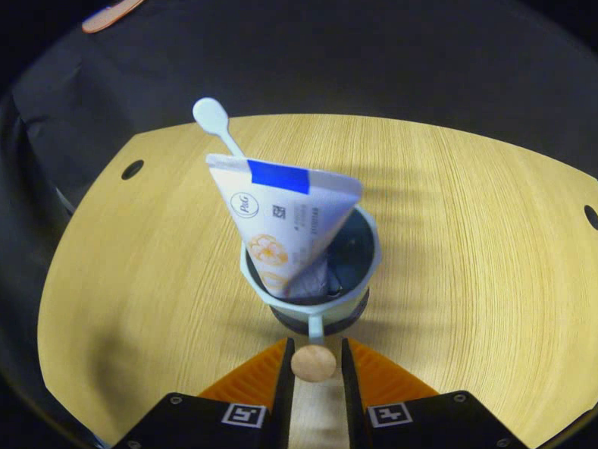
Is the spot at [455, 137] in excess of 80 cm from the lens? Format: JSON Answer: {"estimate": false}
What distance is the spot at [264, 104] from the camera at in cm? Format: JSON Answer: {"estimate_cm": 36.9}
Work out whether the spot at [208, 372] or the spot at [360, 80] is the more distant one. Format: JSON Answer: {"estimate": "spot at [360, 80]"}
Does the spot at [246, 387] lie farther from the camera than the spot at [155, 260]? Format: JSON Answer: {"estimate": false}
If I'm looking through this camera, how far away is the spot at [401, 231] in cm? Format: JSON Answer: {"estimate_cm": 26.3}
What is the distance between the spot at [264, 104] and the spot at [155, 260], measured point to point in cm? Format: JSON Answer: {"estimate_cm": 32.6}
